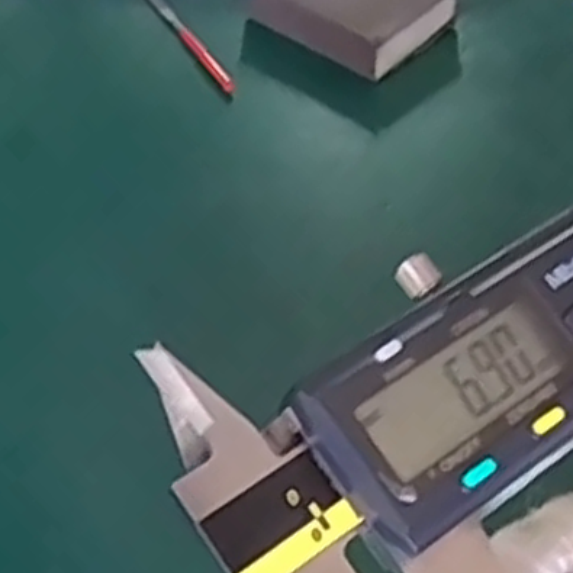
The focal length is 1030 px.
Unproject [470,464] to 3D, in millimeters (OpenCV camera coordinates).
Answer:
(26, 25, 142)

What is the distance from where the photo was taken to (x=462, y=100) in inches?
20.65

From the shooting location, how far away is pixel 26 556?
2.464 feet

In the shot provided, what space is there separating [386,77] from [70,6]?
0.21 meters

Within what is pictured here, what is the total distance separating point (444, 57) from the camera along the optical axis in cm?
54.9

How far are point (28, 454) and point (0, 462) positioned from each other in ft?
0.07

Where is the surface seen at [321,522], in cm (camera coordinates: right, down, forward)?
(0.5, 3.3, 14.3)

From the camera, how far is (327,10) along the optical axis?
54.1 cm

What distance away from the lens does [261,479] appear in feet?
0.47

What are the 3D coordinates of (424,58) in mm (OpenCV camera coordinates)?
(74, -121, 549)

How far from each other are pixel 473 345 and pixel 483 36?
0.44 meters

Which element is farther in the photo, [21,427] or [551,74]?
[21,427]

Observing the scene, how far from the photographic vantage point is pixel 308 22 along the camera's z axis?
0.55m

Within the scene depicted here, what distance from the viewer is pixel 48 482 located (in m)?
0.79

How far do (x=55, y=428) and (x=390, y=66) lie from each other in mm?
408

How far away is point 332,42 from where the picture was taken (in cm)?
54.0

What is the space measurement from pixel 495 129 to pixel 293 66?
120mm

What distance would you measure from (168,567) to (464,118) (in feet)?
1.42

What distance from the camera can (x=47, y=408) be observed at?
79.4 cm
